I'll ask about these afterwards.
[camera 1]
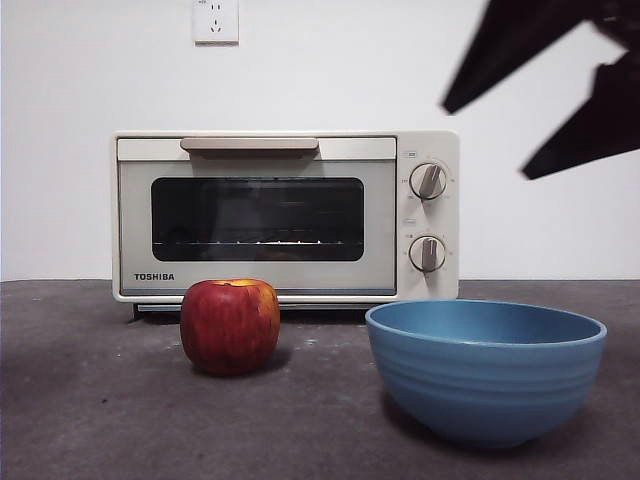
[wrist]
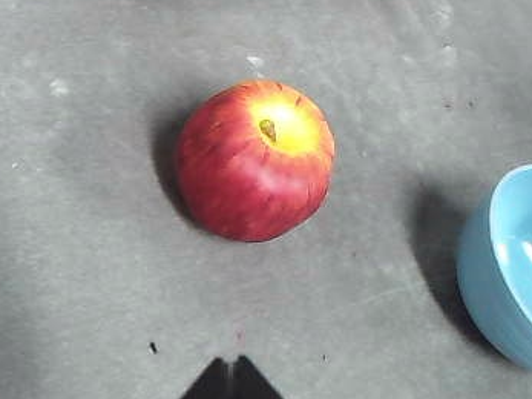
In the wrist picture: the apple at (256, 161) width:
75 millimetres.
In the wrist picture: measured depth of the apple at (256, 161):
300 millimetres.
